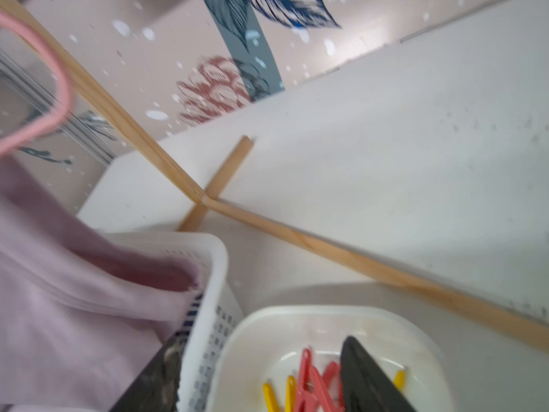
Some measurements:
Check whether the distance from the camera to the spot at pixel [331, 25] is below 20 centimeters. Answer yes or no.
no
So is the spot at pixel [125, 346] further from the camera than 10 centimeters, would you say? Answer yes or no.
yes
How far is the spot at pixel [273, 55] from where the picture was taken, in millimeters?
556 millimeters
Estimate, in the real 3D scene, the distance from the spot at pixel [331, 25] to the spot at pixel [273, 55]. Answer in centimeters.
12.3 centimeters
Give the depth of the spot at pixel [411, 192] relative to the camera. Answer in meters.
0.296 meters
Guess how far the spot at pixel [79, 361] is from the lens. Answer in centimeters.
16.0 centimeters
